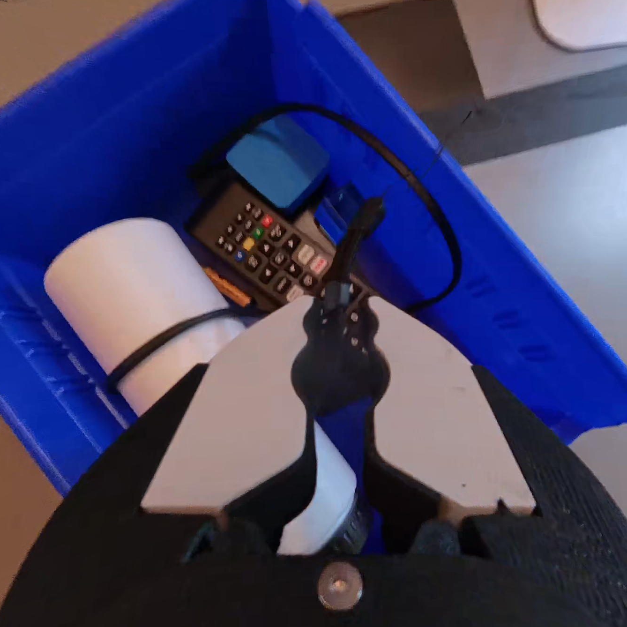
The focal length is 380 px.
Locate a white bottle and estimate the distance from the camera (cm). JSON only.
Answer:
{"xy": [126, 282], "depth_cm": 18.7}

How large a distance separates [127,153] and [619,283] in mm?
338

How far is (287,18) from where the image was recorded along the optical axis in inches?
7.82

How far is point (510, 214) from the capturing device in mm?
270

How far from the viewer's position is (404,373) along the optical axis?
0.090m

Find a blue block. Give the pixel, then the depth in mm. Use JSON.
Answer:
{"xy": [277, 165], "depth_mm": 246}

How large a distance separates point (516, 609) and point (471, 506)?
0.055ft

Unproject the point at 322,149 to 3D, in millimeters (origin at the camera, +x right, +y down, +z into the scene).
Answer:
(8, -105, 248)

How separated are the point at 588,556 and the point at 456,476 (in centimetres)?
2.2

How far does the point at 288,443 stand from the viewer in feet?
0.242

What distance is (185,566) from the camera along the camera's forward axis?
0.052 m

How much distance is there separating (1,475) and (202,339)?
0.600ft

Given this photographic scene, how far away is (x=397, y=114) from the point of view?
0.175 m

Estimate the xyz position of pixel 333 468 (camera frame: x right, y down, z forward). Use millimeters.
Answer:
(12, 83, 197)

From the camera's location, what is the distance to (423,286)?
25.0 centimetres

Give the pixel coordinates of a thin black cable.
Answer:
(428,199)

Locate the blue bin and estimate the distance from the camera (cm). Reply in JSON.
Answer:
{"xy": [87, 112], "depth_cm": 19.4}

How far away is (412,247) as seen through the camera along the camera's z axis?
0.765 feet
